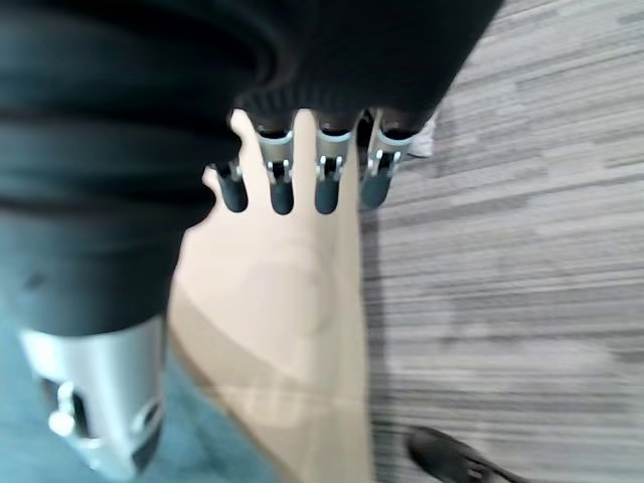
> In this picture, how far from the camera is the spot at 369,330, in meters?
0.641 m
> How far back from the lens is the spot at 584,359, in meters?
0.489 m
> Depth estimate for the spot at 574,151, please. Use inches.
23.8 in
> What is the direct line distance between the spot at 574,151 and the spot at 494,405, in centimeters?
49.4 cm
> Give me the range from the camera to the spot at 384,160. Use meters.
0.131 m
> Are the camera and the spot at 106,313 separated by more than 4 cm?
yes
